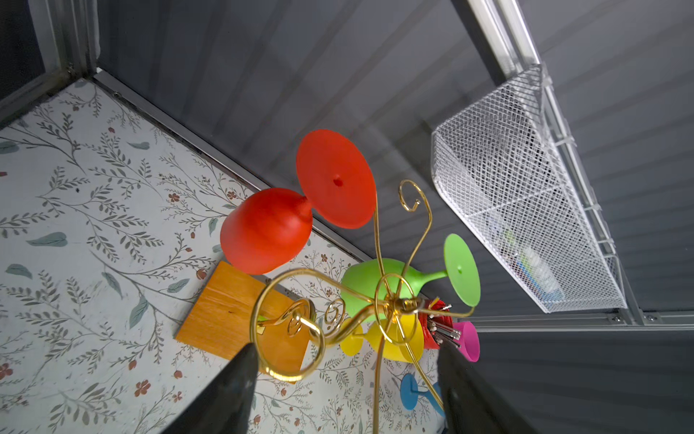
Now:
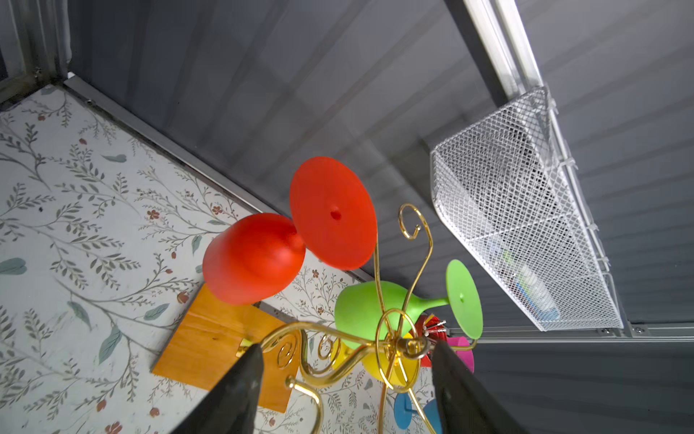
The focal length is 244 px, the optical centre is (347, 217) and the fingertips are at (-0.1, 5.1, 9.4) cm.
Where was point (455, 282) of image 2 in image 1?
[453, 254]
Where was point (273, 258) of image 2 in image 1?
[282, 225]
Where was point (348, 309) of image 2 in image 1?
[352, 285]
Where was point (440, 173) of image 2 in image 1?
[439, 151]
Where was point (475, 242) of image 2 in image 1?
[474, 218]
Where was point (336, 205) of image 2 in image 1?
[338, 173]
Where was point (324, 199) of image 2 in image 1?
[327, 167]
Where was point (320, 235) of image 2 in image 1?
[324, 200]
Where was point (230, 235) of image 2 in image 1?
[243, 207]
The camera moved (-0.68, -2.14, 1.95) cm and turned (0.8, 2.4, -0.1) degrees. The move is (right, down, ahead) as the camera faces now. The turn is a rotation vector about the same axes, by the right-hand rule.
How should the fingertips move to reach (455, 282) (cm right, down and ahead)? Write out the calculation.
Same point in image 1: (453, 254)
Lens distortion: small, but non-square pixels can throw off triangulation
Estimated depth ≈ 25.5 cm
Right of the camera ≈ 11.3 cm
Down from the camera ≈ 6.3 cm
Offset = (right, down, depth) - fingertips = (11.3, 6.3, 25.5) - (-0.1, 5.1, 9.4) = (11.4, 1.2, 16.1) cm
If I closed now, would that point be between the fingertips? no
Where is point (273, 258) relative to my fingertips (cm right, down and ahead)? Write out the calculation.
Same point in image 1: (282, 225)
Lens distortion: small, but non-square pixels can throw off triangulation
Estimated depth ≈ 20.3 cm
Right of the camera ≈ -6.2 cm
Down from the camera ≈ 3.2 cm
Offset = (right, down, depth) - fingertips = (-6.2, 3.2, 20.3) - (-0.1, 5.1, 9.4) = (-6.1, -1.9, 10.9) cm
If I closed now, would that point be between the fingertips? no
